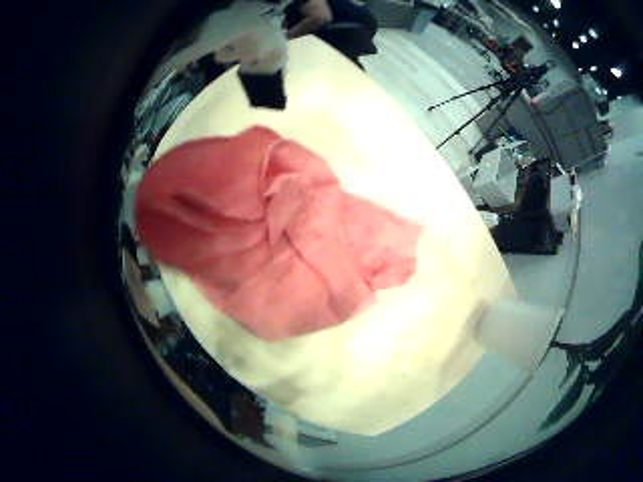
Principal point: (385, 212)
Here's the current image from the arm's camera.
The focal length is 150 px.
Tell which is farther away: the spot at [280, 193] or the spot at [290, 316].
spot at [280, 193]

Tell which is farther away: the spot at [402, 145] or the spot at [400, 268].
spot at [402, 145]

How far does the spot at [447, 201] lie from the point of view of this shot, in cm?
32.2

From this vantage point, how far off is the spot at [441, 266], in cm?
29.8

